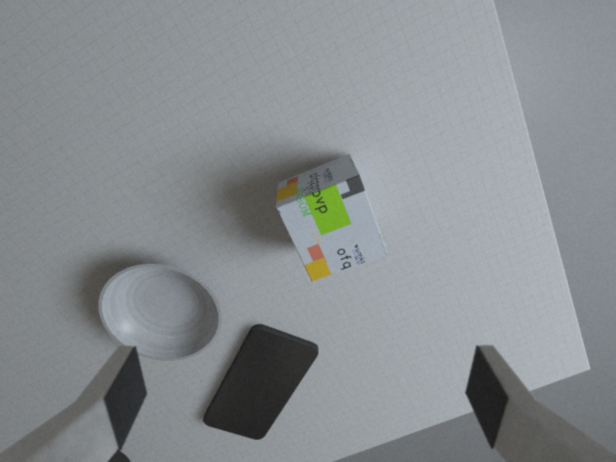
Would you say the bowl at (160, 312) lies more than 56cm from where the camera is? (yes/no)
no
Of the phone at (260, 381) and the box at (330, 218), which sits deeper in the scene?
phone
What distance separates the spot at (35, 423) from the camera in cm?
44.9
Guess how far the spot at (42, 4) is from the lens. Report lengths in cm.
26.8
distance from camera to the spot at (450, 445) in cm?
147.9
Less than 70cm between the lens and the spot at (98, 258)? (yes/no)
yes
